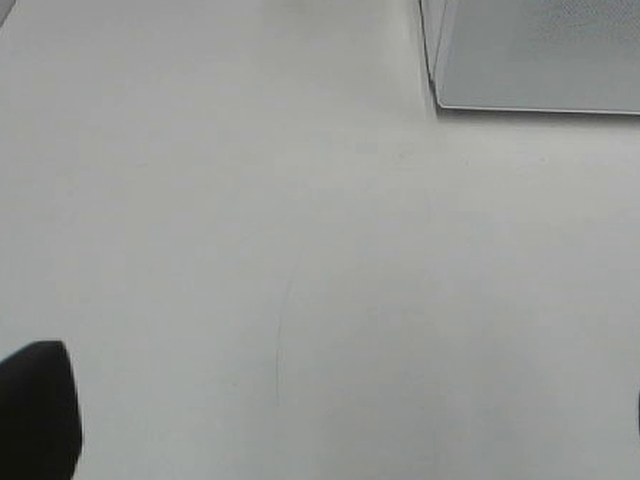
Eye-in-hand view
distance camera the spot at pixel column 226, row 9 approx. 60.4 cm
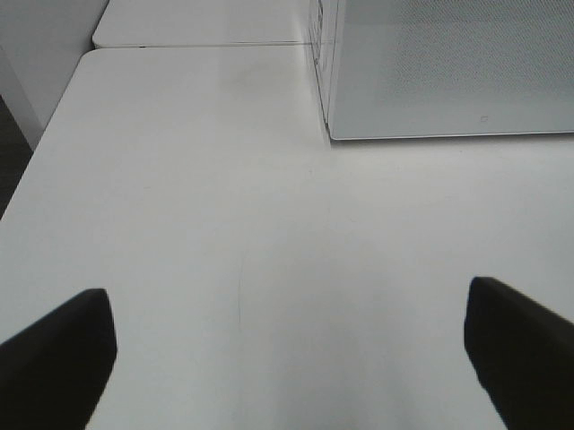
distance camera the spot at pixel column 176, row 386 approx. 34.7 cm
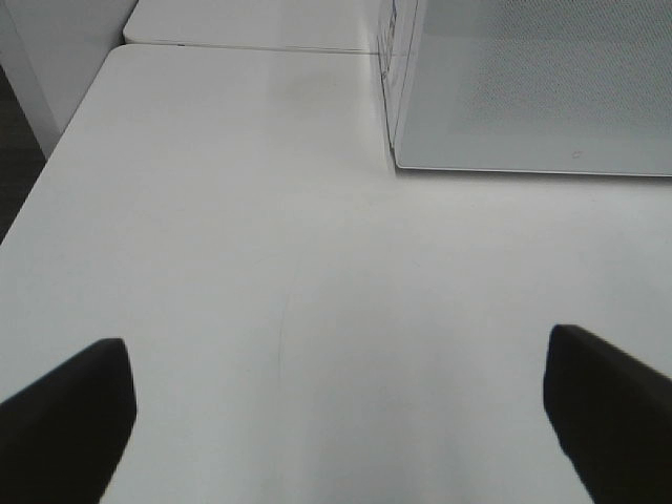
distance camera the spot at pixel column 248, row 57 approx. 66.9 cm
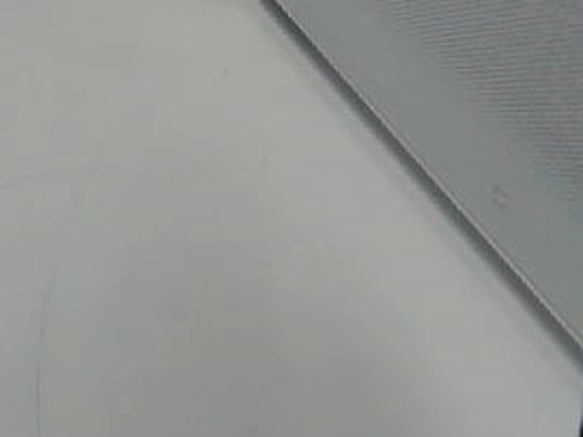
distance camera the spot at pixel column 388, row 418 approx. 40.2 cm
